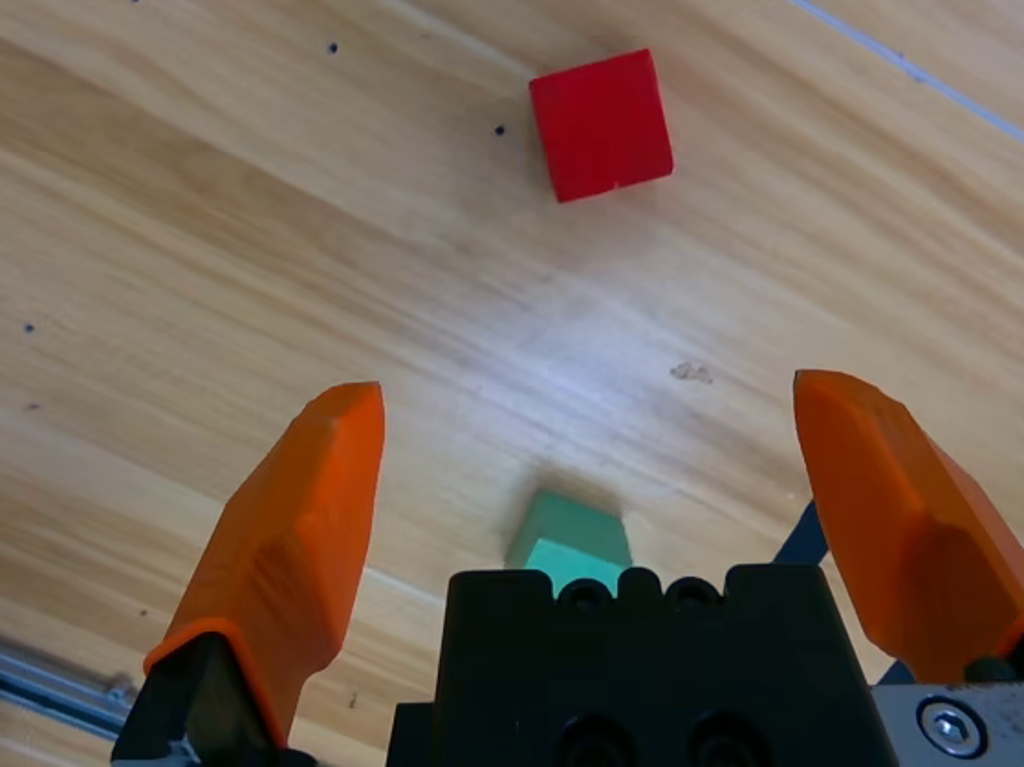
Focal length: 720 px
**Question:** I'm curious how wide the red cube is.
**Answer:** 39 mm

**Question:** distance camera the red cube
**Answer:** 229 mm

